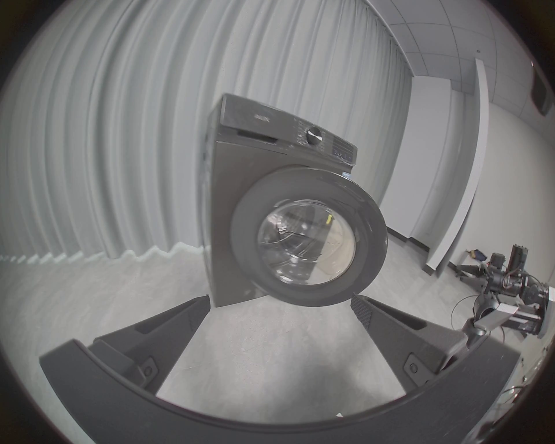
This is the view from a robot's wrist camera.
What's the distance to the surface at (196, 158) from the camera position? approximately 716 mm
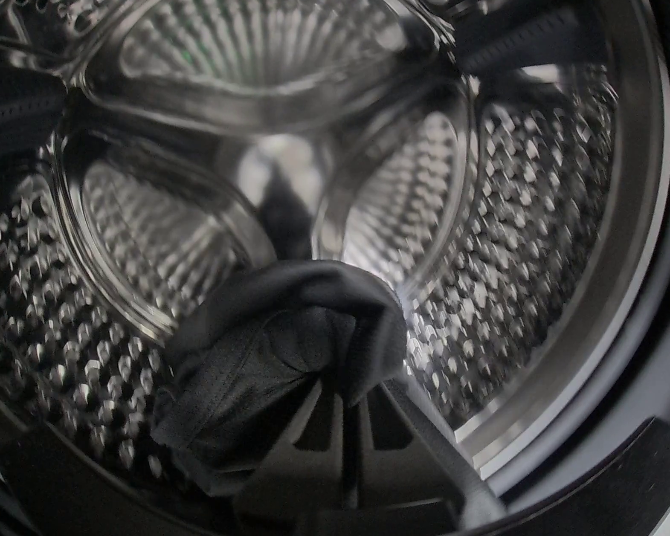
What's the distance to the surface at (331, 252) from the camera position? approximately 212 mm
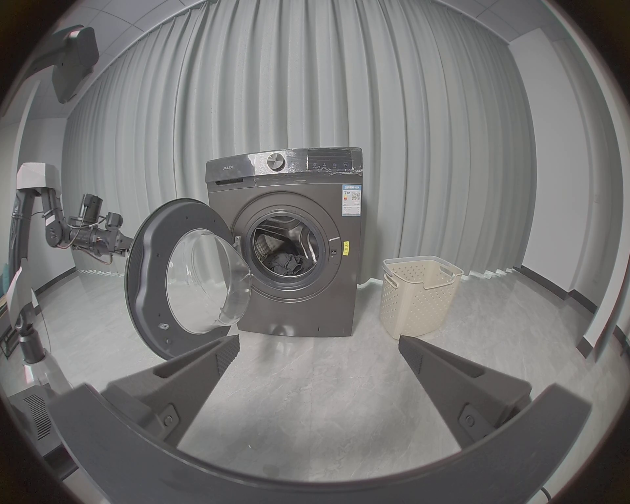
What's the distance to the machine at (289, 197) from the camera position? approximately 581 mm
